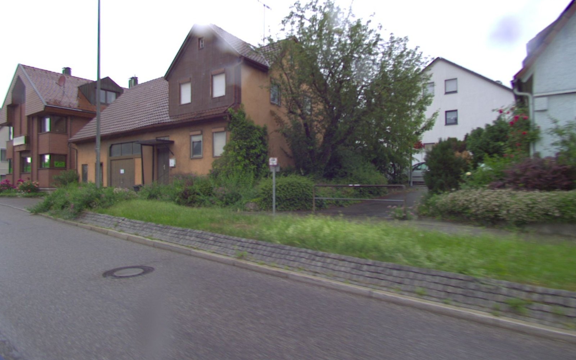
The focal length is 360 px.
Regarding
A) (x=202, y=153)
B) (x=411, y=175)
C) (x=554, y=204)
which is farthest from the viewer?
(x=411, y=175)

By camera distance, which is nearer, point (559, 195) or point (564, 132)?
point (559, 195)

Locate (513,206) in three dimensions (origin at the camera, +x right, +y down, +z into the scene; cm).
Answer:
(497, 57, 819)

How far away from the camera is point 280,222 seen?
863 cm

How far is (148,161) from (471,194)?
51.8ft

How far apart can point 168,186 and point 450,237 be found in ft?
45.6

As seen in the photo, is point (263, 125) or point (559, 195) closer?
point (559, 195)

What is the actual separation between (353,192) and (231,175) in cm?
521

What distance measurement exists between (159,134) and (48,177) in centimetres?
1440

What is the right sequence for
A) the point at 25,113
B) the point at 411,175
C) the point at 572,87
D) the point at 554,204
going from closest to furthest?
the point at 554,204 → the point at 572,87 → the point at 411,175 → the point at 25,113

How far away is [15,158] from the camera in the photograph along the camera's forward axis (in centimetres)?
3107

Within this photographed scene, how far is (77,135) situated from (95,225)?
22.3 m

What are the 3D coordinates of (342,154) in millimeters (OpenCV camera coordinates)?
(2691, -1247, 17947)

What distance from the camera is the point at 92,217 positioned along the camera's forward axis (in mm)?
11118

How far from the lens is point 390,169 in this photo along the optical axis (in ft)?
69.4

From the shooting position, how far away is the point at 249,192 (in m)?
13.7

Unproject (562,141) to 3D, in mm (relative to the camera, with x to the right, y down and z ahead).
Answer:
(6703, -916, 9091)

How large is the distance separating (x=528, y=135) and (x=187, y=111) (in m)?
13.9

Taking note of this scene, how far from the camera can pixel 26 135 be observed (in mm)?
28432

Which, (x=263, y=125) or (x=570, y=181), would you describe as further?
(x=263, y=125)

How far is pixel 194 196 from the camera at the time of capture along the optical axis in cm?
1503

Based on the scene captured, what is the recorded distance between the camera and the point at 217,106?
16.4 m

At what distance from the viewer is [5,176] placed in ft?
122
